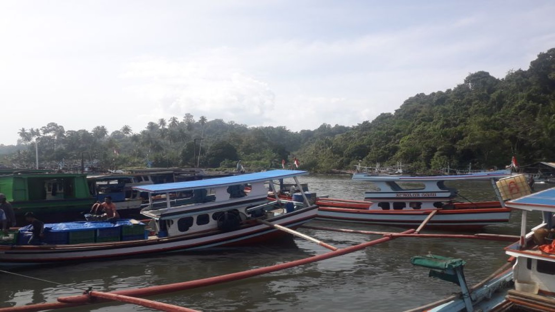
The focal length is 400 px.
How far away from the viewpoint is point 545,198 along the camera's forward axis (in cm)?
812

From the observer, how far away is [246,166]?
7800 cm

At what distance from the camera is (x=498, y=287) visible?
866 cm

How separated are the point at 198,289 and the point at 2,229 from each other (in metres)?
6.84

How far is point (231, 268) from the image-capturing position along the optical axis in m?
13.1

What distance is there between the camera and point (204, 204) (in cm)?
1481

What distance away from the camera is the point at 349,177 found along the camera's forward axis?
204 ft

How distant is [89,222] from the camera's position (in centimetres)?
1415

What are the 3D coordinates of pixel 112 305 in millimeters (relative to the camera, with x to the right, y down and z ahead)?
(-4282, 3867, 10273)

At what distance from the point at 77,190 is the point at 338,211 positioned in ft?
42.3

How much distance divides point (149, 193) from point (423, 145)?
5278 cm

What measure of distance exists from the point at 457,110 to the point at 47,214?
70162mm

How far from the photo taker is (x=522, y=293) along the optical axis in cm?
751

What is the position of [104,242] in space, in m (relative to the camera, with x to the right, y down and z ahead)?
(-5.92, 2.96, 13.59)

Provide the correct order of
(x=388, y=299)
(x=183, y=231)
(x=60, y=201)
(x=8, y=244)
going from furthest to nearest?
(x=60, y=201) → (x=183, y=231) → (x=8, y=244) → (x=388, y=299)

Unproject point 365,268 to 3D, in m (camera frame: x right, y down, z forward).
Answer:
(2.89, 3.67, 13.01)

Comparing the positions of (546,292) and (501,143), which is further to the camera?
(501,143)

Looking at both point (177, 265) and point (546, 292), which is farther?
point (177, 265)

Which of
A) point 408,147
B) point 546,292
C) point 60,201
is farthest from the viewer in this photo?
point 408,147

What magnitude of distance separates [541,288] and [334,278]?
18.6 feet

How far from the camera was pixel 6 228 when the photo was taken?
12.6 m

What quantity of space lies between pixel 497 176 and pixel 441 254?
498 centimetres

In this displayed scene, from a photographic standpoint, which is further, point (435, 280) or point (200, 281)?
point (435, 280)
